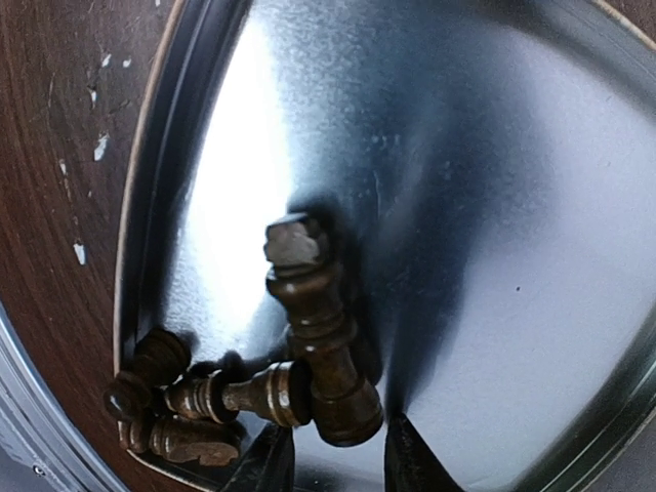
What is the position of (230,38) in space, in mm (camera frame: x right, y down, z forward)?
(-21, -43, 62)

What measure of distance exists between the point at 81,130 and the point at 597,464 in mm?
200

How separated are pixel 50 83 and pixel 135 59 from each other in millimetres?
32

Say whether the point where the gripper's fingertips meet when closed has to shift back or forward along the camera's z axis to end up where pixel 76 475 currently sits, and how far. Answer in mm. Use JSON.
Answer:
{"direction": "forward", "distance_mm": 41}

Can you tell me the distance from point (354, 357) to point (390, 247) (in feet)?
0.10

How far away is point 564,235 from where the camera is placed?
71 millimetres

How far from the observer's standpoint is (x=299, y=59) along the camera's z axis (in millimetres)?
63

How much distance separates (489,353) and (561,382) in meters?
0.03

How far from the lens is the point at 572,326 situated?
3.08 inches

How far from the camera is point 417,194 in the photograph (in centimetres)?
7.1

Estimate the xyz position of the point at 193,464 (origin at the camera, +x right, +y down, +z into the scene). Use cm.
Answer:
(-4.8, 7.6, 9.7)

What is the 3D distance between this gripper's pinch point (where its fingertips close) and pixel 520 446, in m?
0.07

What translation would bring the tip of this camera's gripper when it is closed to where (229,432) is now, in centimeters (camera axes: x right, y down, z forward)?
(-3.4, 0.4, 0.3)

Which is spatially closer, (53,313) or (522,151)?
(522,151)

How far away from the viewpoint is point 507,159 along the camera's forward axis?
0.219ft

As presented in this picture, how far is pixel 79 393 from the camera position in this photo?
0.346 ft

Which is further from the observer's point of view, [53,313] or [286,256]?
[53,313]

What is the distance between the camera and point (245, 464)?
65 millimetres

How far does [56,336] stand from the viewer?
96 millimetres

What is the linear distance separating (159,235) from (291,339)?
1.57 inches

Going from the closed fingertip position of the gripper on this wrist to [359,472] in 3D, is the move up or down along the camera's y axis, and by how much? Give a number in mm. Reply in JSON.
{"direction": "down", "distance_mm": 24}

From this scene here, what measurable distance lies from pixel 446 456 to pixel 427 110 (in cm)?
10.4

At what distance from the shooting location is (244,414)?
0.10 meters

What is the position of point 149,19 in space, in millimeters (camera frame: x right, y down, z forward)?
(-43, -53, 62)
